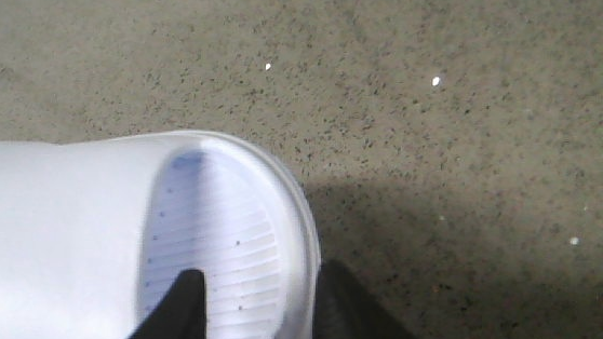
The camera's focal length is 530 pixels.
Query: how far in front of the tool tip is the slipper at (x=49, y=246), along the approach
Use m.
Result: 0.05 meters
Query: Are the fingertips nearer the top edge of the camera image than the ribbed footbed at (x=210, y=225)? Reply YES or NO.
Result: NO
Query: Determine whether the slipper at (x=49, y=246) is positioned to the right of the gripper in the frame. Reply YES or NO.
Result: NO
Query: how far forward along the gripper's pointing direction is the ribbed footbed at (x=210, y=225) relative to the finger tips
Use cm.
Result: 6 centimeters
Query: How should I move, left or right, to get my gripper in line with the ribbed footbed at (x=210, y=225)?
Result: left
